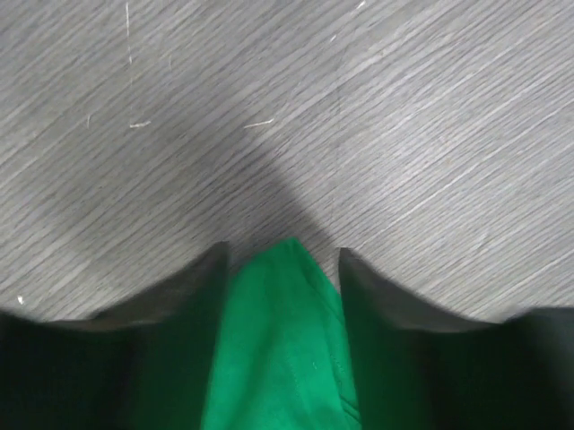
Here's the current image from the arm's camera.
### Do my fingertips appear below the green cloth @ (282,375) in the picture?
Nope

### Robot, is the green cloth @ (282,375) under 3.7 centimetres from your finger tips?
Nope

